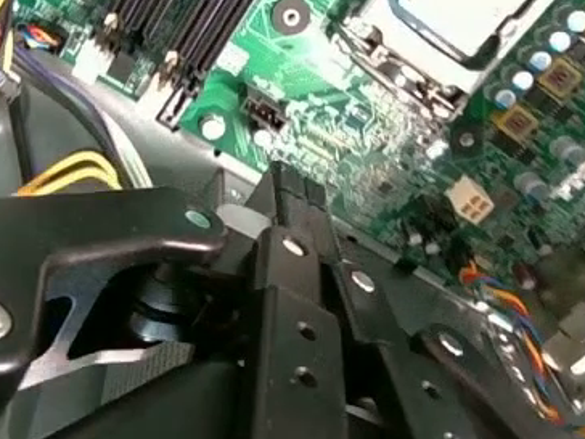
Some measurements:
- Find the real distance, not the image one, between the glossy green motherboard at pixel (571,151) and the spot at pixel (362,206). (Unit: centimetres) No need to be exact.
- approx. 7 centimetres
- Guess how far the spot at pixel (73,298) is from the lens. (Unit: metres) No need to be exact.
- approx. 0.09 metres
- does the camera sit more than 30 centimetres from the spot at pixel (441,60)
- no
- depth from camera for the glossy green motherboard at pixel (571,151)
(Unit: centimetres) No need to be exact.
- approx. 22 centimetres
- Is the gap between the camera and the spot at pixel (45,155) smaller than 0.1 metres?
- no
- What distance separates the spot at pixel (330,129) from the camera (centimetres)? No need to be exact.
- approx. 22 centimetres
